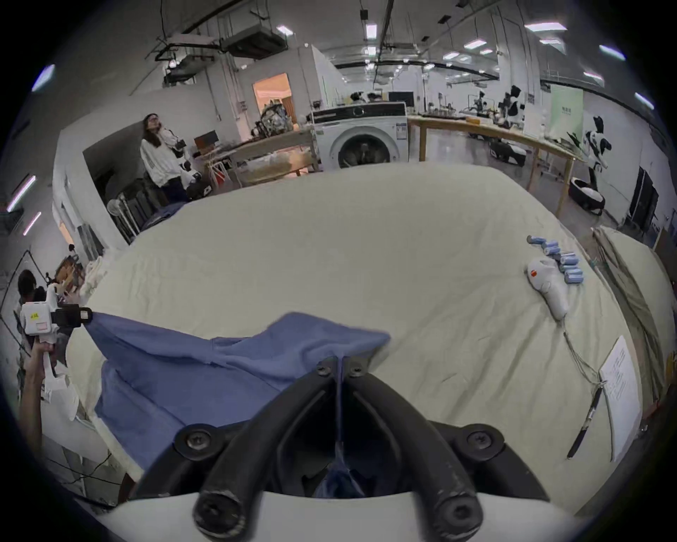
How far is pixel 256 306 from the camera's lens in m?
0.337

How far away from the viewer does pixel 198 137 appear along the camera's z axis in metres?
3.465

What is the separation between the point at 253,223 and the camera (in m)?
0.563

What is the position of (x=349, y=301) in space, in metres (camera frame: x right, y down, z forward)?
(0.018, 0.049, 0.313)

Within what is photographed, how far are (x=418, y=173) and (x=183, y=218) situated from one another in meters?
1.081

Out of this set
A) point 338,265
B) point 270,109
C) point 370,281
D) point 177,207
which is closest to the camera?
point 370,281

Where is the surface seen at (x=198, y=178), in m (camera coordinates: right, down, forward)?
(-2.613, -1.731, 2.897)

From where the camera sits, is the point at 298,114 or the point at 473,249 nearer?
the point at 473,249

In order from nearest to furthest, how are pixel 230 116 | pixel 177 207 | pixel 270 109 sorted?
pixel 177 207 < pixel 270 109 < pixel 230 116

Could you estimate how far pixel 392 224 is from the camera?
0.440 m

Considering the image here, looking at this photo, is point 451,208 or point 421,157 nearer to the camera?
point 451,208

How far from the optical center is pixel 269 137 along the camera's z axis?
1277 millimetres

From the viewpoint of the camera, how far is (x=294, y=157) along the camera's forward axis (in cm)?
173.2

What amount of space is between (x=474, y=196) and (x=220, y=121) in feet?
21.599

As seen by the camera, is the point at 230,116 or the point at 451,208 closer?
the point at 451,208

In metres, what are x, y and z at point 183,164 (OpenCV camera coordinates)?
(-2.833, -1.955, 2.608)

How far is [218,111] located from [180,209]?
5.647m

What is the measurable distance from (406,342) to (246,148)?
5.270ft

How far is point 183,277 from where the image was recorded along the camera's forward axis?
439 mm

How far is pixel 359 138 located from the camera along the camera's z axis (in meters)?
1.102

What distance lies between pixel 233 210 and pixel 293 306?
1.893 ft

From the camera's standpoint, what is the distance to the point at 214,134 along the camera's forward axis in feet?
12.848

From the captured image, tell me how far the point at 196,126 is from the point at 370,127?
18.327ft
